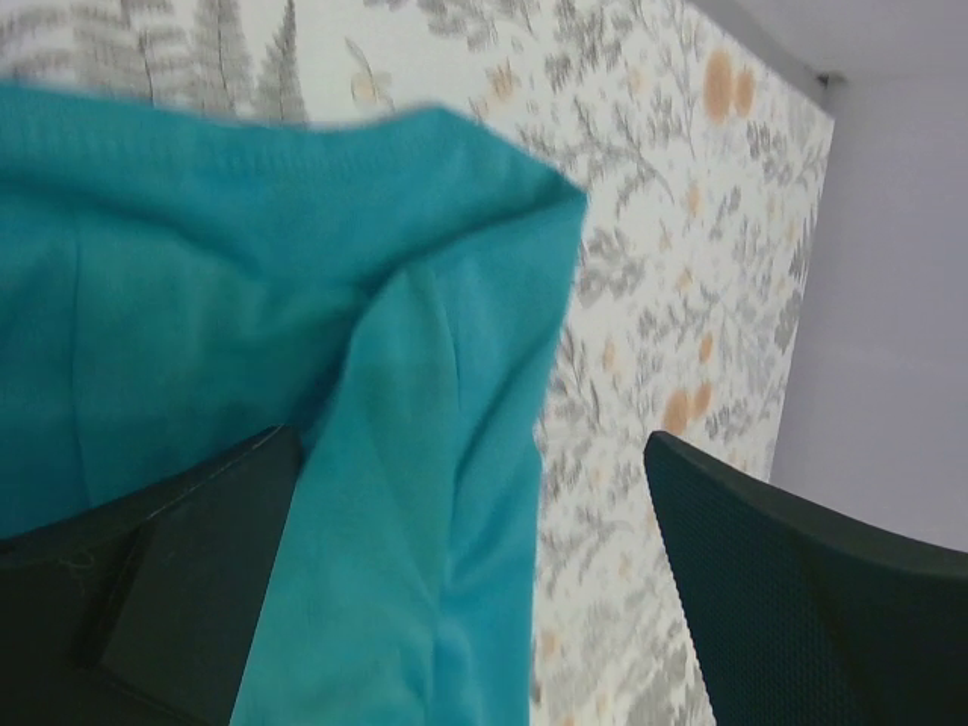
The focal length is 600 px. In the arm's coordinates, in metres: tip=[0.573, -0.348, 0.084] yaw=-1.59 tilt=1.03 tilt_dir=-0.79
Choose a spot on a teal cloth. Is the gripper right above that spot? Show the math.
Teal cloth: pixel (214, 283)
Where the gripper would land: (378, 413)
Offset right in the image ≈ -0.037 m
Offset up in the image ≈ 0.039 m
Image right, in the arm's axes = (cos(yaw), sin(yaw)) = (cos(-1.59), sin(-1.59)) = (-0.019, -1.000)
Image up, in the arm's axes = (-sin(yaw), cos(yaw)) = (1.000, -0.019)
Move = offset right * image right + offset up * image up = -0.037 * (-0.019, -1.000) + 0.039 * (1.000, -0.019) = (0.040, 0.036) m
Goal = tip + move = (0.573, -0.348) + (0.040, 0.036) = (0.613, -0.312) m
Length of the move = sqrt(0.040^2 + 0.036^2) = 0.054 m
Lined up (within 0.02 m)? 0.054 >= 0.02, so no
